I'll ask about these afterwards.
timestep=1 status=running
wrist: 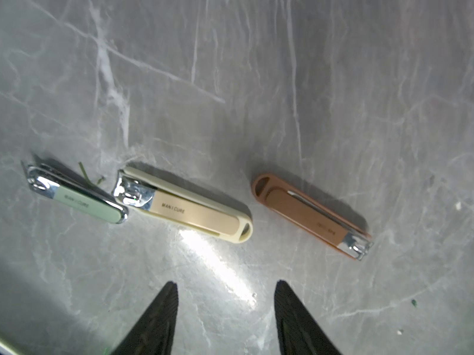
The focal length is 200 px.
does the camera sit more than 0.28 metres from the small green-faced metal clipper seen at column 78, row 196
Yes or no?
no
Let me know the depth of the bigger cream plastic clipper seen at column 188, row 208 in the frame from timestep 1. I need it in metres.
0.116 metres
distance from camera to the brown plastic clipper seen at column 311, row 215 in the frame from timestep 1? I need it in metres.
0.126 metres
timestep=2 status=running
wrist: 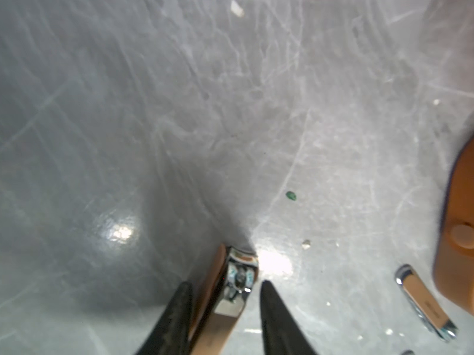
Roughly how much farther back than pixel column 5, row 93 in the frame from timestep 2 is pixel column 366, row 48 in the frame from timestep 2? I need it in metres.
0.024 metres
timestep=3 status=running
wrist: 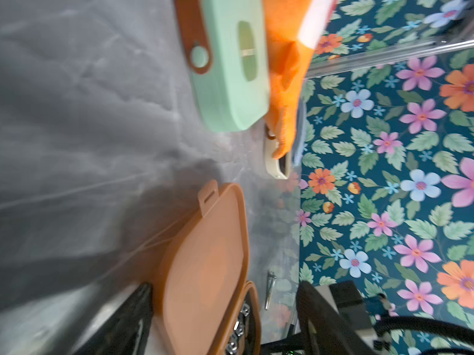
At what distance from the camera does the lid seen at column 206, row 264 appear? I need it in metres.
0.127 metres
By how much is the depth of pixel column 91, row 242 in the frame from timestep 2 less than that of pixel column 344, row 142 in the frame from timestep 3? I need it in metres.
0.620 metres
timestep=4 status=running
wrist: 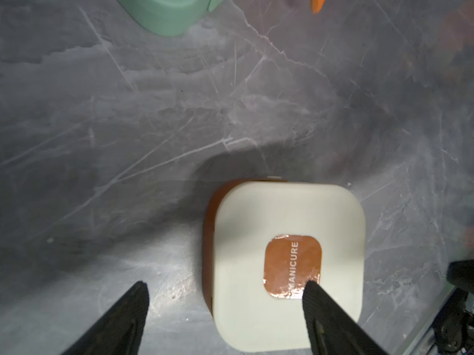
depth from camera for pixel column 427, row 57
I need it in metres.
0.291 metres
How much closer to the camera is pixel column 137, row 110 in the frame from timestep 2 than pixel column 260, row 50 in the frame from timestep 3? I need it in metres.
0.121 metres
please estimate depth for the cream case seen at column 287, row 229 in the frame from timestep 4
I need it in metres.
0.122 metres
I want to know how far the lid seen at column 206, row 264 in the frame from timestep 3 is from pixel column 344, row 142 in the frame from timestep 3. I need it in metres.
0.714 metres
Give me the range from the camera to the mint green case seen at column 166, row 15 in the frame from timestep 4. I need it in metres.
0.114 metres
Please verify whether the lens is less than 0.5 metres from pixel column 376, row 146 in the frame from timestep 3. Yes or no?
no
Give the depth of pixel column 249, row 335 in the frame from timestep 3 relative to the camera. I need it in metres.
0.200 metres
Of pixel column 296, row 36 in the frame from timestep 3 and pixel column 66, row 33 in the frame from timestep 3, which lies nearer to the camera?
pixel column 66, row 33 in the frame from timestep 3
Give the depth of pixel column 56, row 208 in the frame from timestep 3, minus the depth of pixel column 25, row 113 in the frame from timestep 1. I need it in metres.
-0.037 metres
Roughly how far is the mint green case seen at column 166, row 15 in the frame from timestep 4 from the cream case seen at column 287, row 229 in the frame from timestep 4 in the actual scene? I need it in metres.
0.139 metres
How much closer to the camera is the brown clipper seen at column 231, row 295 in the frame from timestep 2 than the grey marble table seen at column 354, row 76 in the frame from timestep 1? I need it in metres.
0.037 metres
